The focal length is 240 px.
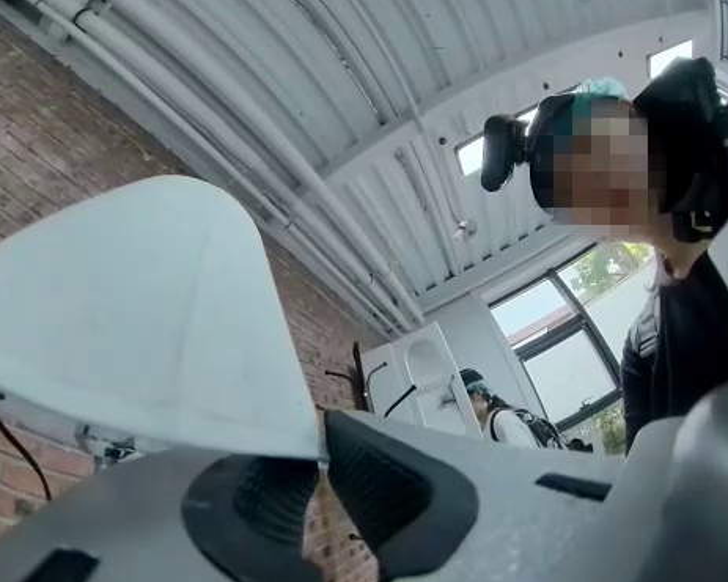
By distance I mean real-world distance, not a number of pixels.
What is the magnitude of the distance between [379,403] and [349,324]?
757 mm

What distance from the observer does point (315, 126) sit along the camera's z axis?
1.300 meters

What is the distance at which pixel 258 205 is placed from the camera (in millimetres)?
1291

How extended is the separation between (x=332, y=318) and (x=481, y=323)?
5.617ft

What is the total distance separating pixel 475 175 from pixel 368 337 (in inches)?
65.39

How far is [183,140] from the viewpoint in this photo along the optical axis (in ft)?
2.873

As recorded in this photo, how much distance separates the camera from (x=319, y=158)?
1.462 meters

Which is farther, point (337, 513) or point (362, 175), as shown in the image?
point (362, 175)

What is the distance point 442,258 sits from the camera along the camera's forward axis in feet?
8.227

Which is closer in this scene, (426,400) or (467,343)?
(426,400)

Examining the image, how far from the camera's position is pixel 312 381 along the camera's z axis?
1064 millimetres

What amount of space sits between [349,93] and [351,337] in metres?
1.646

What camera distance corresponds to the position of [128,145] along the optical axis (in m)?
0.591

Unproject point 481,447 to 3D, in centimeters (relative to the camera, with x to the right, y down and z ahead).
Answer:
(4.2, 5.3, 7.1)

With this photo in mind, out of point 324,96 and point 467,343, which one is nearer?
point 324,96

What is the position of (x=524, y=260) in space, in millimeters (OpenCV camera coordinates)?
(1799, -340, 2497)

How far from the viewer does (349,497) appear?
0.084 metres
